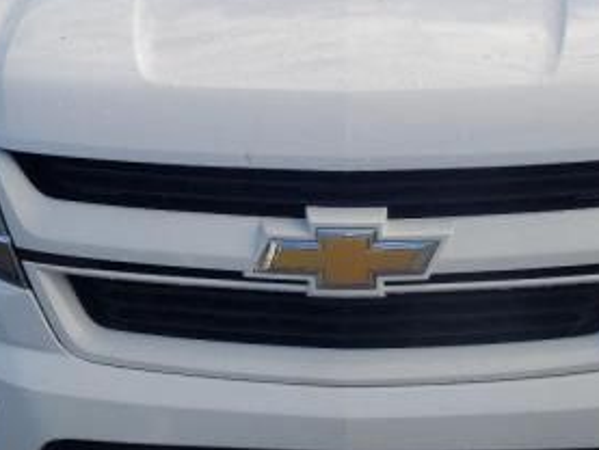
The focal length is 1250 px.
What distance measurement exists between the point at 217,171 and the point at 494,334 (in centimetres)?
54

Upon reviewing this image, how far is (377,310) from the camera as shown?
81.6 inches

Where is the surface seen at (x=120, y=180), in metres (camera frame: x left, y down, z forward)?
(0.30, -0.08, 2.14)

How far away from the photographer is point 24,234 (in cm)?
215

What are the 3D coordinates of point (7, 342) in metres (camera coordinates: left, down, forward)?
(0.50, 0.20, 2.17)

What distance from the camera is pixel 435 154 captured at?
2.03 m

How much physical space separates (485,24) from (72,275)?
926 millimetres

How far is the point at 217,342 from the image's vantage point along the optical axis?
6.97ft

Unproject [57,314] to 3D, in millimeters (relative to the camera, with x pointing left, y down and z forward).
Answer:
(411, 152, 2149)

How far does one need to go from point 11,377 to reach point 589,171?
1032 millimetres

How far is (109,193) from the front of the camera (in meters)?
2.15

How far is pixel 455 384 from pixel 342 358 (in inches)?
7.5

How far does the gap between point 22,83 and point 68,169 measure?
207 mm

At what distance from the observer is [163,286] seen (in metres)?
2.12

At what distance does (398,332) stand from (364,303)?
8cm

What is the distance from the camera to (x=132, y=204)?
2131 millimetres

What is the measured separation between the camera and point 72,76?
7.34 feet

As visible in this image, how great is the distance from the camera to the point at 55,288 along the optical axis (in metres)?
2.16
